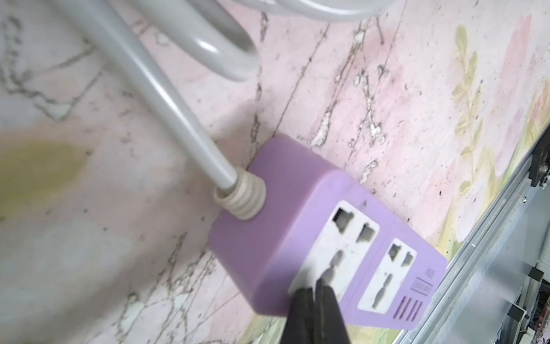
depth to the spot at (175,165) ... 3.6in.
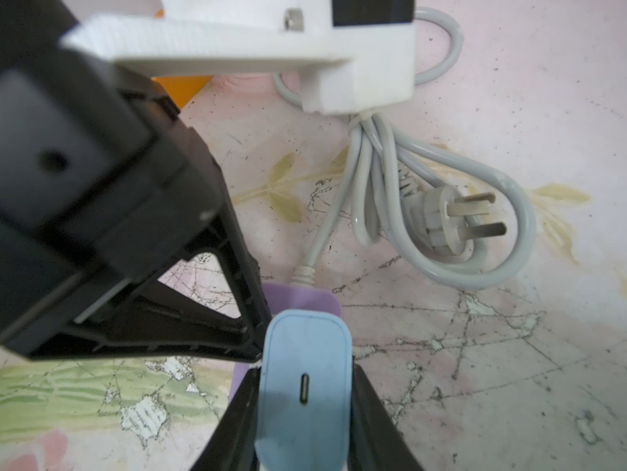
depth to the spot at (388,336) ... 6.0in.
